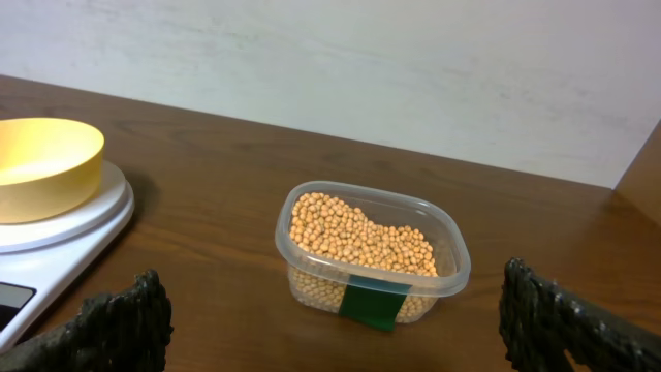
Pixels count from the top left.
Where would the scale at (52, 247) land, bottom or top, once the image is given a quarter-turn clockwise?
Top.

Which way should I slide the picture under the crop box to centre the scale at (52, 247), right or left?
Right.

